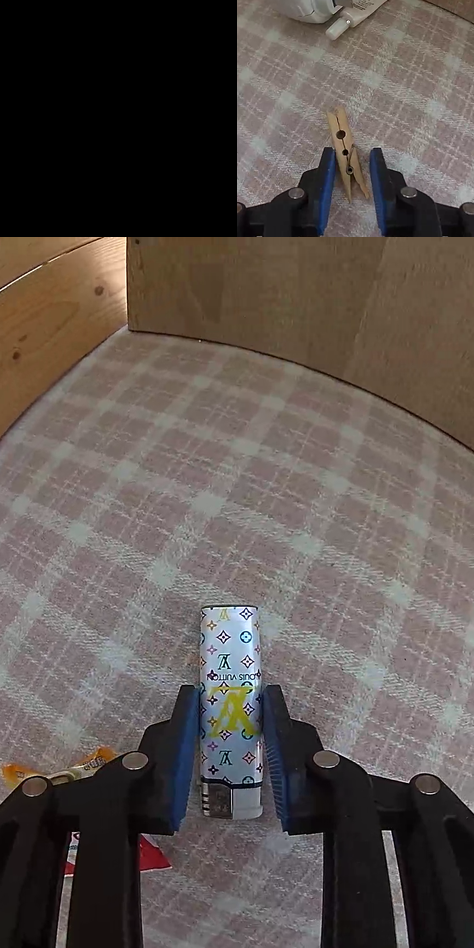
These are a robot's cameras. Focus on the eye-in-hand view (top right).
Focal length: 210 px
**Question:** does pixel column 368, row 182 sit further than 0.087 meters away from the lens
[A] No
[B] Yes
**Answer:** B

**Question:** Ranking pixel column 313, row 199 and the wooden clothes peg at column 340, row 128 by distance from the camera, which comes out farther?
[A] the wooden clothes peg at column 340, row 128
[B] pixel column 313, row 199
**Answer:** A

